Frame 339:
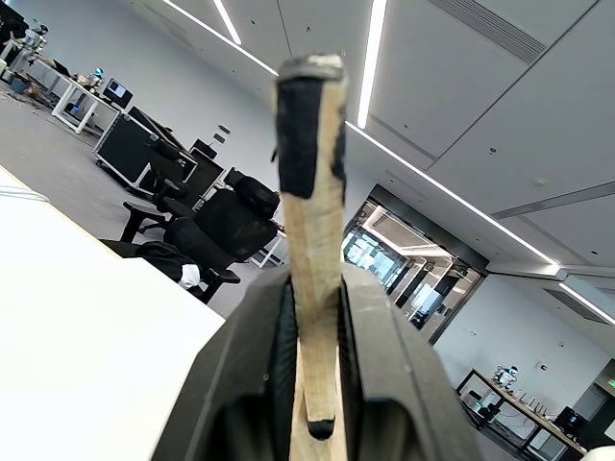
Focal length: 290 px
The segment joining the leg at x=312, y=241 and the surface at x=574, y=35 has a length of 2.352 m.
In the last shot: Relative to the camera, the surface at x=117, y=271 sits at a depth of 0.607 m.
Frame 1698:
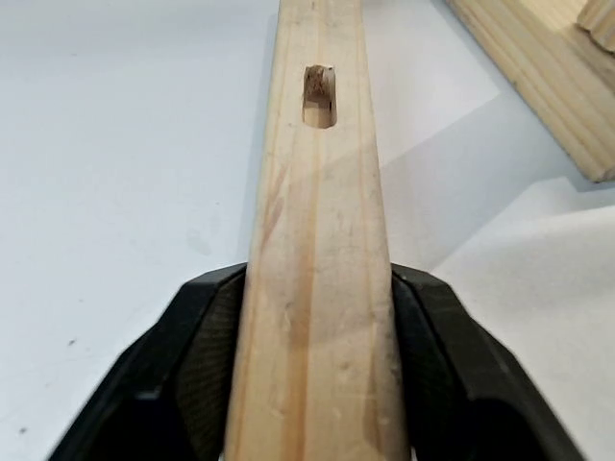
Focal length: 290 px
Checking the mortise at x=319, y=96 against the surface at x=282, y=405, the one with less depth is the surface at x=282, y=405.
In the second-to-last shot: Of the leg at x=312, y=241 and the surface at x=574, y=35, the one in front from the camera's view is the leg at x=312, y=241.
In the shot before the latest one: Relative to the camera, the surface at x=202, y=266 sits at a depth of 1.461 m.
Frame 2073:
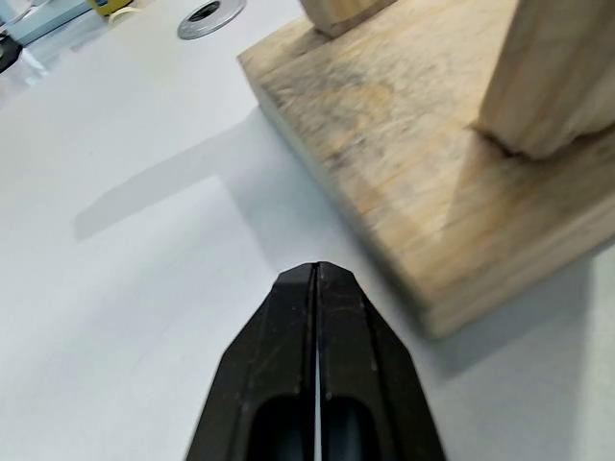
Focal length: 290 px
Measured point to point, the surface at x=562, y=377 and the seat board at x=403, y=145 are 0.077 m apart.
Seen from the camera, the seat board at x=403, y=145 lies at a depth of 0.090 m.
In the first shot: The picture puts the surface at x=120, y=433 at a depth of 0.318 m.
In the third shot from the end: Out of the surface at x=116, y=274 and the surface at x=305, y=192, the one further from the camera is the surface at x=116, y=274.
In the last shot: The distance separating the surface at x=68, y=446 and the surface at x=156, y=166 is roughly 0.137 m.
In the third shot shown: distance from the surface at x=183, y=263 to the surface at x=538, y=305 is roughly 0.131 m
